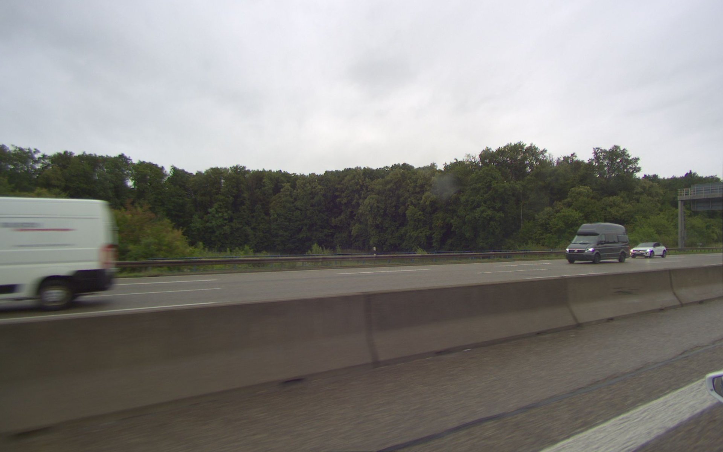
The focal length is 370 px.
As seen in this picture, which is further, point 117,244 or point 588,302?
point 117,244

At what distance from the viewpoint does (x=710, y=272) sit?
32.1ft

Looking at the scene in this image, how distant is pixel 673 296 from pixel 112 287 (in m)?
12.9

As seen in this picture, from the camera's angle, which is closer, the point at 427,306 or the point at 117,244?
the point at 427,306

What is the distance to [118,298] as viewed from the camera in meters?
9.01

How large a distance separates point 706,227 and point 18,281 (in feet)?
349

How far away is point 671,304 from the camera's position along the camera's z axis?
8089mm

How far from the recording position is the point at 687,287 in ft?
29.5

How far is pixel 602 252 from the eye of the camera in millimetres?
27221

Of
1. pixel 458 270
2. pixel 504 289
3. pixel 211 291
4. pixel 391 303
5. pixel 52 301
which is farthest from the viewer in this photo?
pixel 458 270

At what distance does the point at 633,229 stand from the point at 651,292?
68.4m

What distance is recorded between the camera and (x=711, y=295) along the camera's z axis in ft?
30.1

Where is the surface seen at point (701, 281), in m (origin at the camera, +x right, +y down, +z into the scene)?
(8.57, 1.28, 9.42)

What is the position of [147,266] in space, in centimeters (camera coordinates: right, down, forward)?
(-534, 90, 912)

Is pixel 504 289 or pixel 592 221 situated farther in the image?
pixel 592 221

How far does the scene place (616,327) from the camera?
19.8 ft

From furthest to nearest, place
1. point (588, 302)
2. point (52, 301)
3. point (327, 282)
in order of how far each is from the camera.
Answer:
point (327, 282) → point (52, 301) → point (588, 302)

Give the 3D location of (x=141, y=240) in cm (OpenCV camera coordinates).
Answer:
(-546, 27, 909)

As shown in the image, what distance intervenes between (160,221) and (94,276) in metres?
1.82

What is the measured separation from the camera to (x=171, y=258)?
9.39 meters

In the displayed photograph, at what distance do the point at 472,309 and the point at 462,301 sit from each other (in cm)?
19

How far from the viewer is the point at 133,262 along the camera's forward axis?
898 centimetres

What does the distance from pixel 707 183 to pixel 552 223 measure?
2807cm
